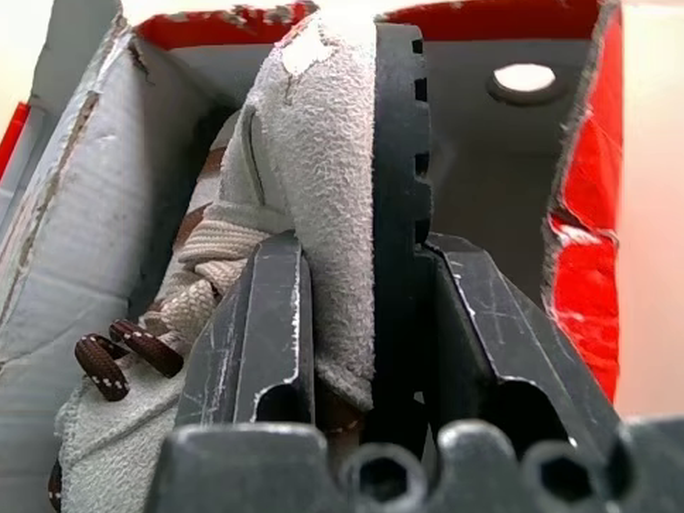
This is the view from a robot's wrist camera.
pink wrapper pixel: can't see any pink wrapper
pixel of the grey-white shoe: column 318, row 158
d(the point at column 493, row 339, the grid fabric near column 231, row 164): not visible
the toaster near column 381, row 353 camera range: not in this picture
